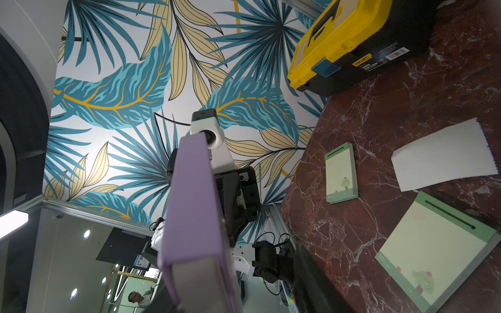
Is the small torn white scrap seen at x=451, y=154 sitting left or right of the fingertips?
A: right B: left
A
How far must the jaws travel forward to reach the level of the small torn white scrap seen at x=451, y=154?
A: 198 millimeters B: 536 millimeters C: 326 millimeters D: 882 millimeters
A
How far are the gripper fingertips from the green binding strip seen at x=432, y=204?
A: 511 millimeters B: 166 millimeters C: 241 millimeters D: 351 millimeters
D
